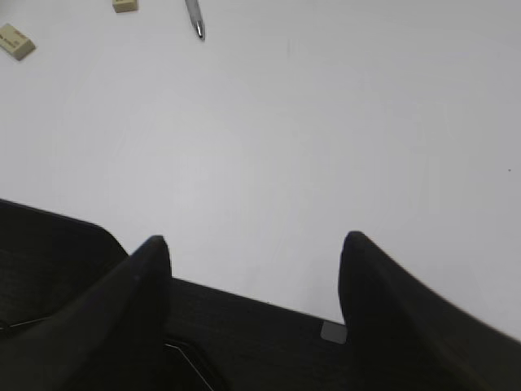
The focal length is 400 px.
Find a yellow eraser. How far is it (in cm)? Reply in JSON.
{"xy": [15, 42], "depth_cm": 37.0}
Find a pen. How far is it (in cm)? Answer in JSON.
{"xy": [198, 18], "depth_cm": 38.7}
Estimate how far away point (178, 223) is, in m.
0.32
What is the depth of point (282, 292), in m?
0.30
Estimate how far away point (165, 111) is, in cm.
35.8
